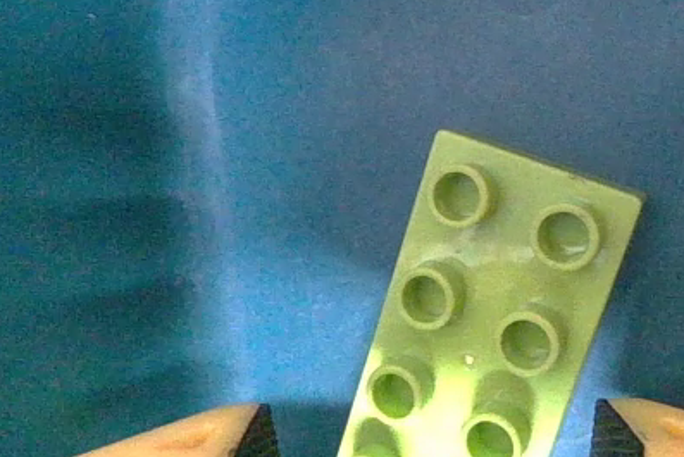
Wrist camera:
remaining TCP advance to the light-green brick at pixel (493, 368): 1 centimetre
